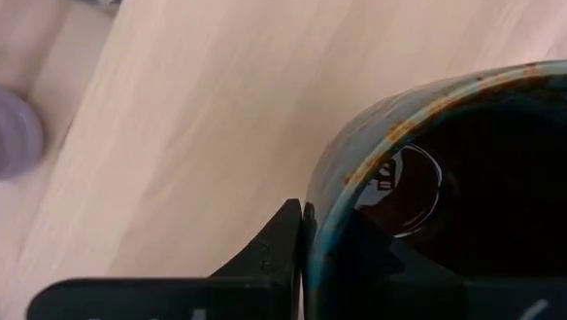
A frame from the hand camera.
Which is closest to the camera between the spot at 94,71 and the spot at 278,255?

spot at 278,255

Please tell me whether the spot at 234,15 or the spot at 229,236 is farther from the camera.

spot at 229,236

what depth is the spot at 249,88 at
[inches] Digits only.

6.9

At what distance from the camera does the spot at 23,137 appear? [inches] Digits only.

11.1

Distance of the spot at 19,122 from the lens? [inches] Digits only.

10.9

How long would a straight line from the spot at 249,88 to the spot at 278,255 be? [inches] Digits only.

4.9

